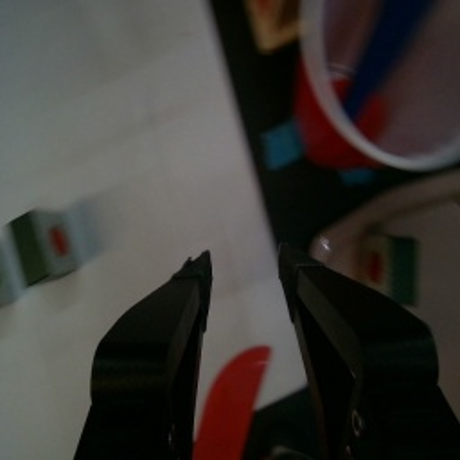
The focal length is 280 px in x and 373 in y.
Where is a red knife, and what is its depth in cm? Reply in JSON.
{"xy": [234, 387], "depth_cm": 22.7}
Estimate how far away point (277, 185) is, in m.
0.23
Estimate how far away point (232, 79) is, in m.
0.23
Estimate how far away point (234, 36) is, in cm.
23.2
